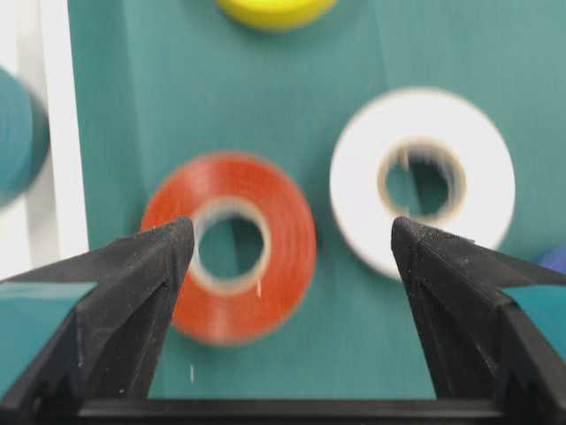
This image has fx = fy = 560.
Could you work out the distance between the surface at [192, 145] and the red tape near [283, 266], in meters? roughly 0.074 m
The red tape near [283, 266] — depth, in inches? roughly 9.2 in
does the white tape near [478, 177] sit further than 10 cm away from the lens yes
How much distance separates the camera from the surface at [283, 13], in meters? roughly 0.255 m
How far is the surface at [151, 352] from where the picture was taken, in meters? roughly 0.135 m
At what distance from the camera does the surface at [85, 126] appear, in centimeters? roughly 26.9 cm
